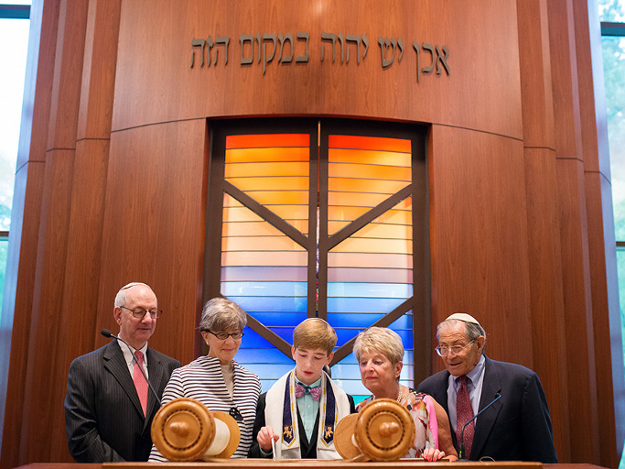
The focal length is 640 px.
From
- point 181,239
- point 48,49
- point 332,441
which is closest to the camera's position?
point 332,441

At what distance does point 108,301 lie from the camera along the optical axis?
4186mm

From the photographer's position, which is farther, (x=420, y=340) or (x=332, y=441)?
(x=420, y=340)

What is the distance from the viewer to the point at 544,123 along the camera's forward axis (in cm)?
458

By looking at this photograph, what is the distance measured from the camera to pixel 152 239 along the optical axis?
4.25 m

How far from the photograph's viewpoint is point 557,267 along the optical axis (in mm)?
4388

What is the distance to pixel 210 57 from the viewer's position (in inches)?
174

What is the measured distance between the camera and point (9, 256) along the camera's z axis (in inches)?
195

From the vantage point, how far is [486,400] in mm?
2604

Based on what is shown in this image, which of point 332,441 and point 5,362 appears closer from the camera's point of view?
point 332,441

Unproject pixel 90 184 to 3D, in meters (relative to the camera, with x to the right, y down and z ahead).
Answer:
(-1.53, -0.34, 4.45)

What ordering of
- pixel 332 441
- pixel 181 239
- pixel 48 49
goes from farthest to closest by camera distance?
pixel 48 49, pixel 181 239, pixel 332 441

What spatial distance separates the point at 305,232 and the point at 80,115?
182 cm

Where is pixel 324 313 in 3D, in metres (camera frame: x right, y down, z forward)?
(0.08, 0.52, 4.24)

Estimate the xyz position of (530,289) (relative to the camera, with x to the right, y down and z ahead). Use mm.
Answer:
(1475, 375, 4324)

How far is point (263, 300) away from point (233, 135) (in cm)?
116

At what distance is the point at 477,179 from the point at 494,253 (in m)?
0.52

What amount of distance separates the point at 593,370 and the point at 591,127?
6.00 ft

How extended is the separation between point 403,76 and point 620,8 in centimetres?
330

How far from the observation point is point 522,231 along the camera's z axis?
432 centimetres

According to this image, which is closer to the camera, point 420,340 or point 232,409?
point 232,409

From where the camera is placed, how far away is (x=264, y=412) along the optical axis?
2550mm

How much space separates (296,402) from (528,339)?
2.22 meters
